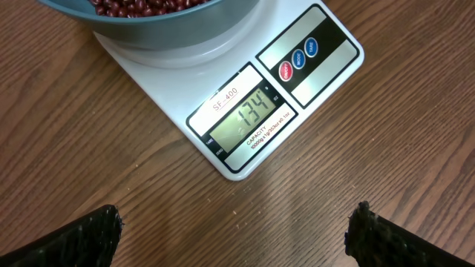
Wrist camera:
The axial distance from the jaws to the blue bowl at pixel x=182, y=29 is 60 mm.
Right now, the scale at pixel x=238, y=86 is 110 mm from the gripper tips.
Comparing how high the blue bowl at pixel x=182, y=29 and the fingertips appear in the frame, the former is higher.
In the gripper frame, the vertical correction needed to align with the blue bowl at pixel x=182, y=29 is 67 mm up.
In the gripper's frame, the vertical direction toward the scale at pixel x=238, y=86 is up.
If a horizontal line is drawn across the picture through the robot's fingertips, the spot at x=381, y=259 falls below it.
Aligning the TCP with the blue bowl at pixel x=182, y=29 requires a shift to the left.
